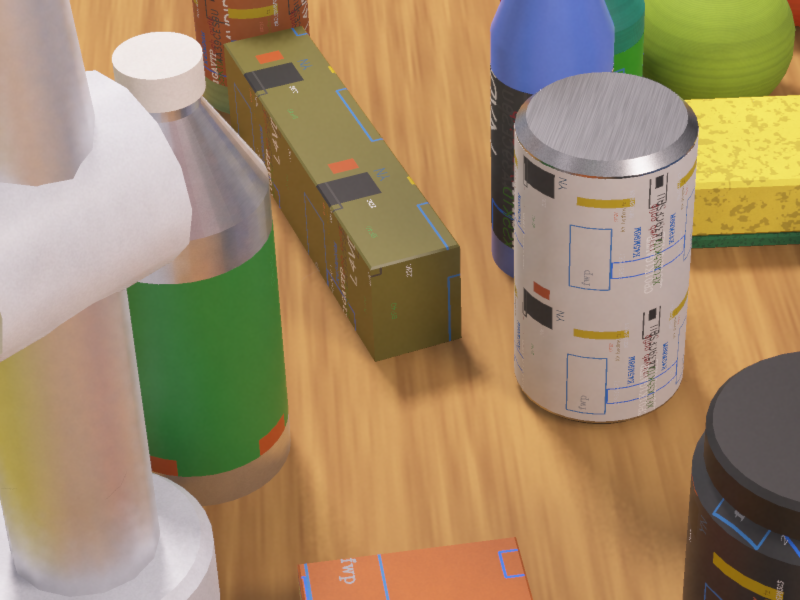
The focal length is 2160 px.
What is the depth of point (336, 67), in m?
1.03
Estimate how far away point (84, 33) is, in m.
1.07
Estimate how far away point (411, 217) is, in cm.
85.5
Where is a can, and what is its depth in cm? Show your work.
Pixel: (602, 245)
Endpoints: (606, 72), (606, 423)
Size in the image = 423 - 72 = 351 px
True size ≈ 13.3 cm
Depth = focal length * true size / size in the image = 2160 * 13.3 / 351 = 81.8 cm
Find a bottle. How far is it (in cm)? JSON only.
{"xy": [208, 294], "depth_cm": 73.9}
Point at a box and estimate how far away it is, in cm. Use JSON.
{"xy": [346, 195], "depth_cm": 86.9}
